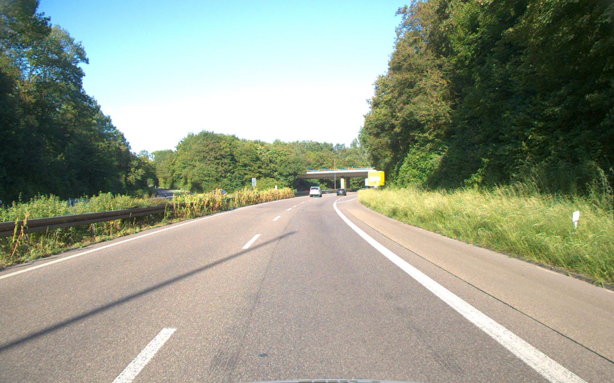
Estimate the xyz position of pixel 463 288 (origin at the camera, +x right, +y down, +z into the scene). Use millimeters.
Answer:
(2406, 1506, 8181)

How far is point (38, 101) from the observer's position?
7742 centimetres

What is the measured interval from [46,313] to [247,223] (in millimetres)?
16131

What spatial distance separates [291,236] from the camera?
55.1 ft

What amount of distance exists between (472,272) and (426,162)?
1228 inches

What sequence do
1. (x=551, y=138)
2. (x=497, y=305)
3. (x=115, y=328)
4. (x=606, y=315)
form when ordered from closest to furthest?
(x=115, y=328)
(x=606, y=315)
(x=497, y=305)
(x=551, y=138)

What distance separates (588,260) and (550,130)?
1189 centimetres

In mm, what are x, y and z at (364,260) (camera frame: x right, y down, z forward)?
(1150, 1511, 11324)

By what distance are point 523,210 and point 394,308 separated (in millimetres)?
8029

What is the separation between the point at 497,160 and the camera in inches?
974

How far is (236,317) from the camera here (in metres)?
6.17

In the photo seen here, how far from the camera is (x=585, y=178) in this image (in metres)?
17.0

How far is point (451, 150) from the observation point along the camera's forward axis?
104ft

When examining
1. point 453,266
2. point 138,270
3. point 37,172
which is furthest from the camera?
point 37,172

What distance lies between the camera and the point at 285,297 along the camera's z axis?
740cm

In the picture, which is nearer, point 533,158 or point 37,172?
point 533,158

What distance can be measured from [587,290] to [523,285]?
926 millimetres

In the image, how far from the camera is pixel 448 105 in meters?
38.4

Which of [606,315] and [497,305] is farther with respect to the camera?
[497,305]

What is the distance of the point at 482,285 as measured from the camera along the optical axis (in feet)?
27.5

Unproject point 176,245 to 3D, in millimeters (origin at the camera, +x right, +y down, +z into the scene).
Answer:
(-3659, 1467, 13880)

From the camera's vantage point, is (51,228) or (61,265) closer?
(61,265)

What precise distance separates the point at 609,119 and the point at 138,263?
15774 millimetres
